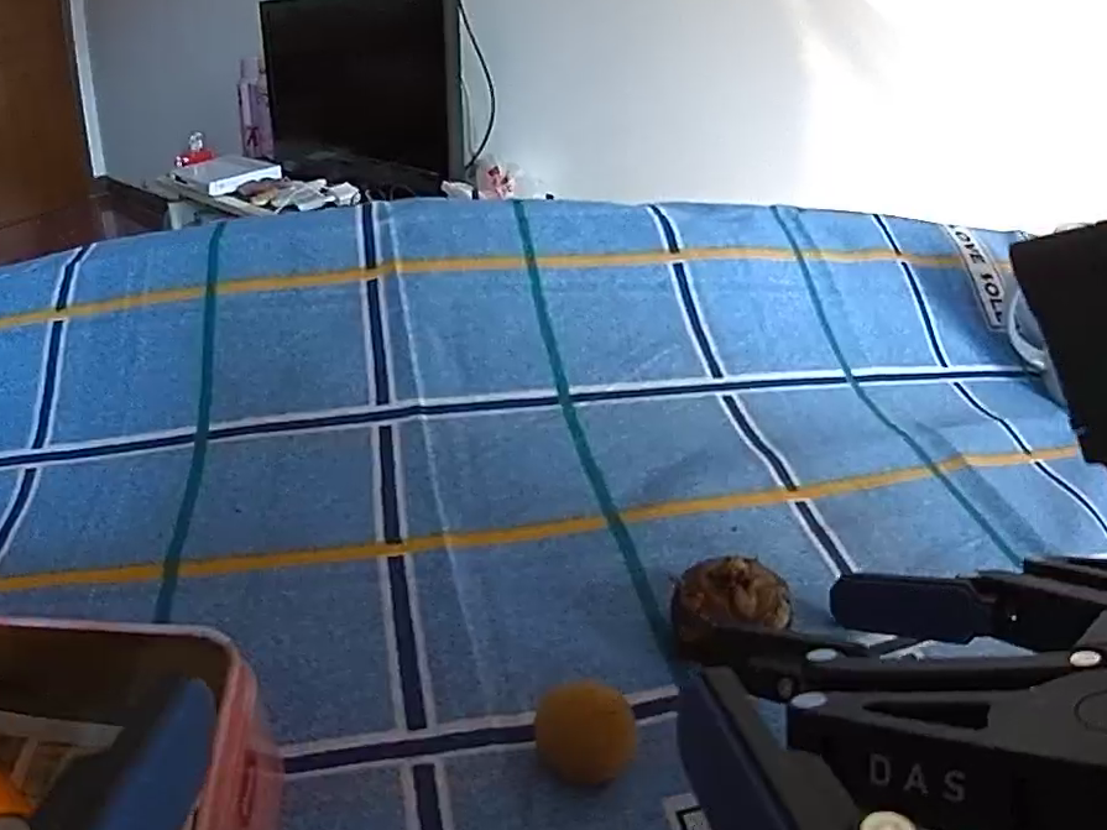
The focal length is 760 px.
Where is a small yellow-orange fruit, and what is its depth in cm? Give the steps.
Pixel: (584, 729)
Edges: (534, 733), (636, 733)
Apparent span = 636 - 534 = 102 px
Actual span ~ 2.6 cm
Depth = focal length * actual span / apparent span = 760 * 2.6 / 102 = 19.4 cm
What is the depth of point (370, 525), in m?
0.267
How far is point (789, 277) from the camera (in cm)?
36.8
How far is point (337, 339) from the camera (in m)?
0.334
